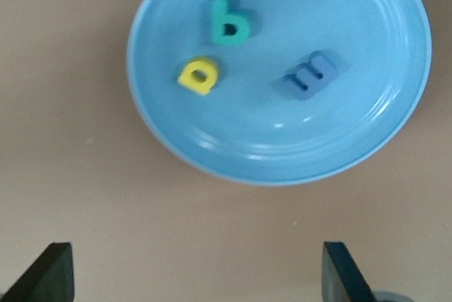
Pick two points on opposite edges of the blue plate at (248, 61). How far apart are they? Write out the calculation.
True span ≈ 19.2 cm
Opposite edges: (131, 91), (427, 17)
Apparent span = sqrt((427 - 131)^2 + (91 - 17)^2) = 305 px
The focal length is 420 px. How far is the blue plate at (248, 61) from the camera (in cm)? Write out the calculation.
Distance = focal length * true span / apparent span = 420 * 19.2 / 305 = 26.4 cm
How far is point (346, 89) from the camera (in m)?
0.300
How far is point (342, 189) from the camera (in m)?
0.365
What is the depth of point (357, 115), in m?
0.308
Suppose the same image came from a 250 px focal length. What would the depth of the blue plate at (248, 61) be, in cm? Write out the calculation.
Distance = focal length * true span / apparent span = 250 * 19.2 / 305 = 15.7 cm
